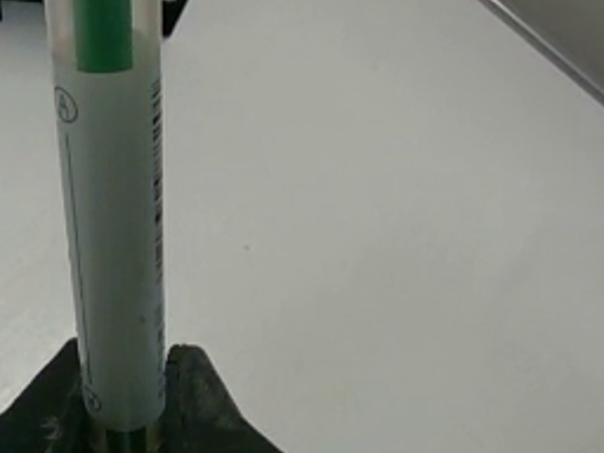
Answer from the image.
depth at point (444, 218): 0.566 m
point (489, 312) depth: 0.540 m
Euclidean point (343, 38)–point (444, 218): 0.138 m
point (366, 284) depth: 0.511 m
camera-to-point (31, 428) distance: 0.100 m
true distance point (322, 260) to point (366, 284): 0.028 m
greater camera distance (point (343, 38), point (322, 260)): Point (343, 38)
